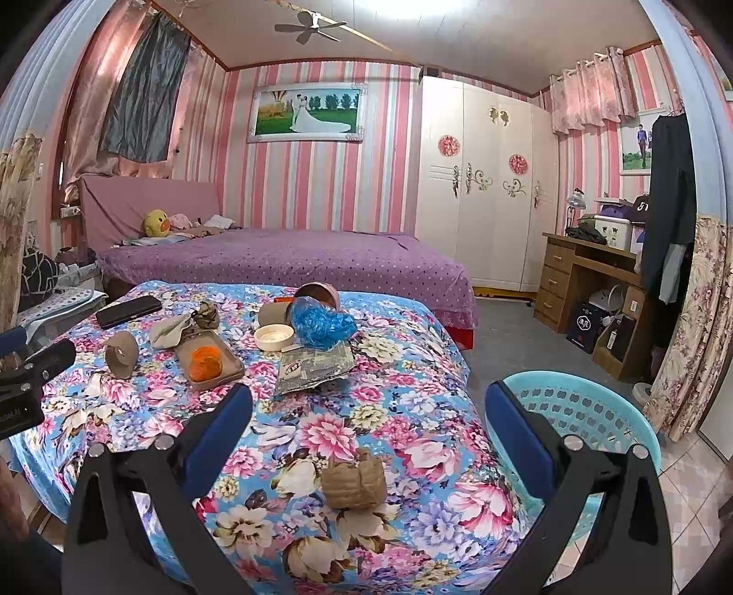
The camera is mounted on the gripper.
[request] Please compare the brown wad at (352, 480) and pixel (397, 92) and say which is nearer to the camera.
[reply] The brown wad at (352, 480)
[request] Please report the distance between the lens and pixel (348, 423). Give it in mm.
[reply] About 261 millimeters
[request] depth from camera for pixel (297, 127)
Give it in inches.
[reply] About 105.0 inches
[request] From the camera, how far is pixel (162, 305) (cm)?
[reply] About 49.5 centimeters
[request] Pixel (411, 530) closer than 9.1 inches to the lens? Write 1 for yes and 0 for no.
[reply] 1
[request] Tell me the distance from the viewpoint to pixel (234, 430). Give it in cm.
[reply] About 8.7 centimeters
